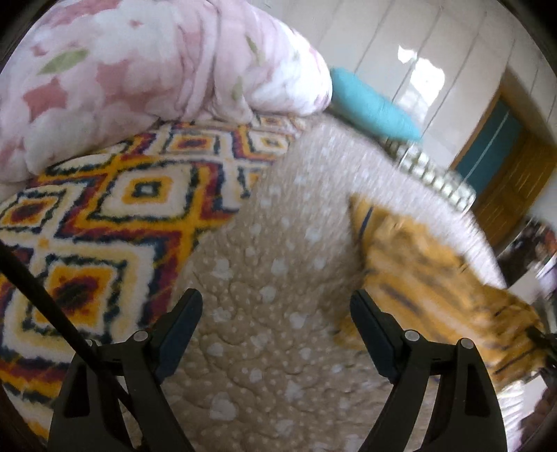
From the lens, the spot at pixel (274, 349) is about 12 centimeters away.
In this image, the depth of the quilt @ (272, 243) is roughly 19 centimeters.
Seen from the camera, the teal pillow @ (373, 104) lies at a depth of 55 centimeters.
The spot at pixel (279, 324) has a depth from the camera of 14 centimeters.
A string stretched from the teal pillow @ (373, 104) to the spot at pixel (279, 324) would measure 71 centimeters.
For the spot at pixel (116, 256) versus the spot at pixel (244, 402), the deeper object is the spot at pixel (116, 256).
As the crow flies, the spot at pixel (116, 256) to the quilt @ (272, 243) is 13 centimeters.
